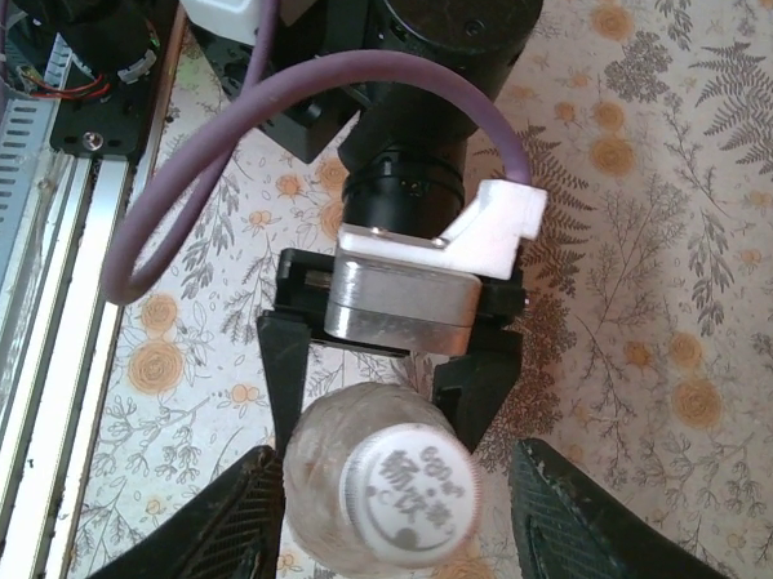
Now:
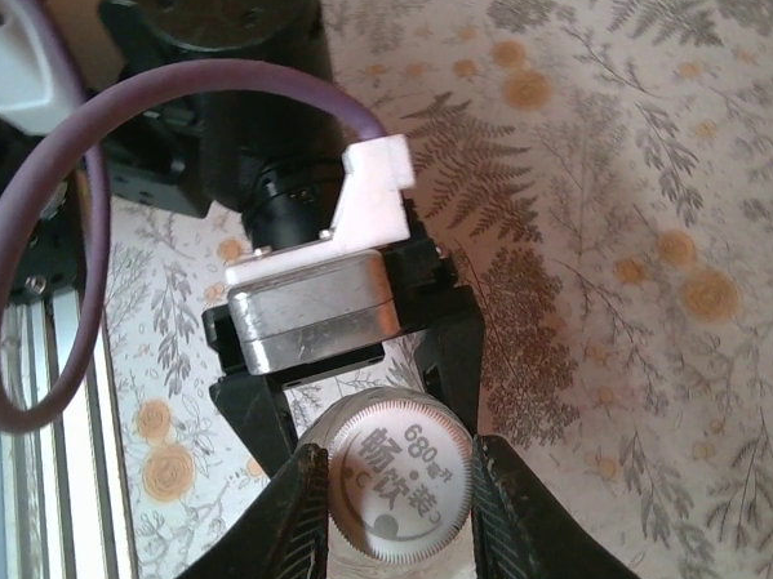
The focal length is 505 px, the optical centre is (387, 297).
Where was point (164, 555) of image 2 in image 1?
[125, 440]
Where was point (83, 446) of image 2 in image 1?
[82, 311]
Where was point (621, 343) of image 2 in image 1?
[606, 414]
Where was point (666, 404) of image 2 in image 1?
[624, 481]
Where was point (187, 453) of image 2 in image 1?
[180, 356]
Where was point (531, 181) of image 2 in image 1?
[584, 238]
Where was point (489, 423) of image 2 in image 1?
hidden
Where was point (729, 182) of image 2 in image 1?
[752, 312]
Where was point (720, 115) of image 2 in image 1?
[768, 250]
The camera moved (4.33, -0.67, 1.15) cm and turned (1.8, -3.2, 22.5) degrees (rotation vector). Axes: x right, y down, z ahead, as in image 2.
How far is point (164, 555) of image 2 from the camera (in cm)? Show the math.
Match in image 1: (125, 440)
Lens distortion: small
Corrected for the turn = (125, 440) rotated by (-1.8, 3.2, -22.5) degrees = (232, 537)
Disparity in x = 232 − 164 = 68 px
Pixels from centre = 232 − 387 = -155 px
Depth = (focal length × move right − pixels from centre × move ahead) / disparity = (505 × 4.33 − (-155) × 1.15) / 68 = (2186.65 − (-178.25)) / 68 = 2364.9 / 68 = 34.8 cm
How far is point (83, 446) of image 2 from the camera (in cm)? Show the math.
Match in image 1: (82, 311)
Lens distortion: small
Corrected for the turn = (82, 311) rotated by (-1.8, 3.2, -22.5) degrees = (148, 433)
Disparity in x = 148 − 83 = 65 px
Pixels from centre = 148 − 387 = -239 px
Depth = (focal length × move right − pixels from centre × move ahead) / disparity = (505 × 4.33 − (-239) × 1.15) / 65 = (2186.65 − (-274.85)) / 65 = 2461.5 / 65 = 37.9 cm
